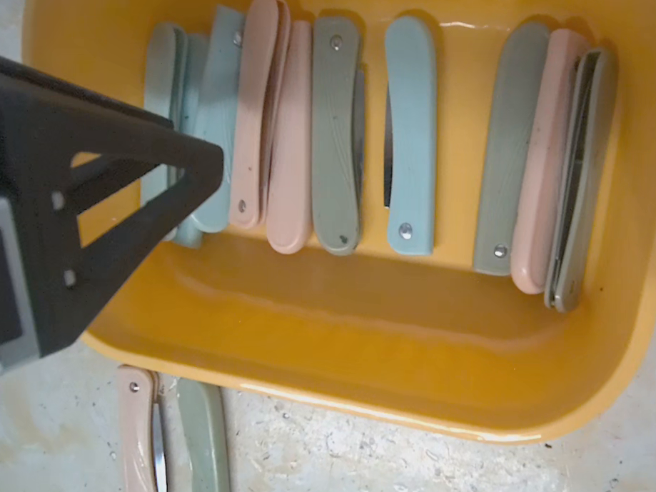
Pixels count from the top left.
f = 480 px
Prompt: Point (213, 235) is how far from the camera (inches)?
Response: 10.4 in.

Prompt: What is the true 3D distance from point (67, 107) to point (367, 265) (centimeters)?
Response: 14.0 cm.

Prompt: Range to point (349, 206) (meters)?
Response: 0.224 m.

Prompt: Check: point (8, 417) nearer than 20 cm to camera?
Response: Nope.

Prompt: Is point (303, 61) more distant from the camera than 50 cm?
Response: Nope.

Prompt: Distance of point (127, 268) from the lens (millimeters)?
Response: 151 mm.

